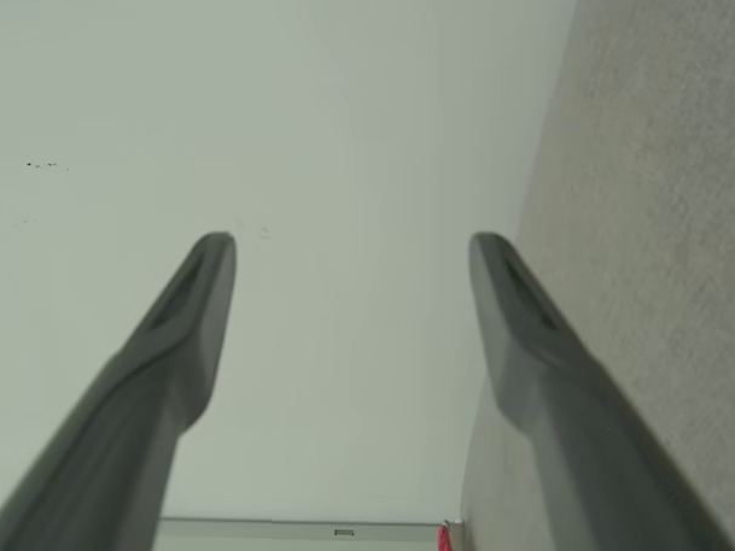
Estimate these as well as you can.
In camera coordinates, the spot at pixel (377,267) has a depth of 753 mm.
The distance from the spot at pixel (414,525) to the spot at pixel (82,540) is 1206 mm.
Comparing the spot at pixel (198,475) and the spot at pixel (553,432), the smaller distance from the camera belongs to the spot at pixel (553,432).
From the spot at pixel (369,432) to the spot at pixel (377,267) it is 344 mm.
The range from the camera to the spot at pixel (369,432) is 977 mm.
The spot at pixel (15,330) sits 808 mm from the camera.
